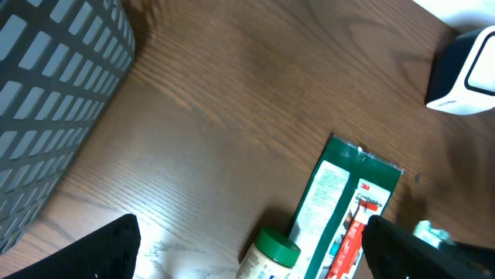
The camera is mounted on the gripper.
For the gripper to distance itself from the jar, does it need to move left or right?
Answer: left
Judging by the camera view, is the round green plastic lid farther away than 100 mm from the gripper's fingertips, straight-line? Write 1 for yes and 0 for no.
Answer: 1
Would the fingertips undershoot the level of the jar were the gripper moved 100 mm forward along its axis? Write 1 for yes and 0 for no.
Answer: 1
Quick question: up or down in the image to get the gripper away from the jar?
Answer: up
